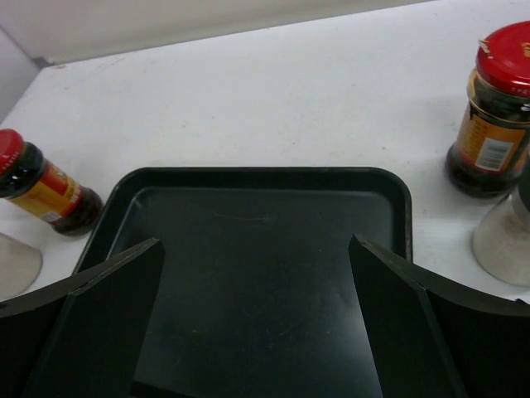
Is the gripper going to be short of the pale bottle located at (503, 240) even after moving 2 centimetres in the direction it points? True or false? True.
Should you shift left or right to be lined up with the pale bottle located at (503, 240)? right
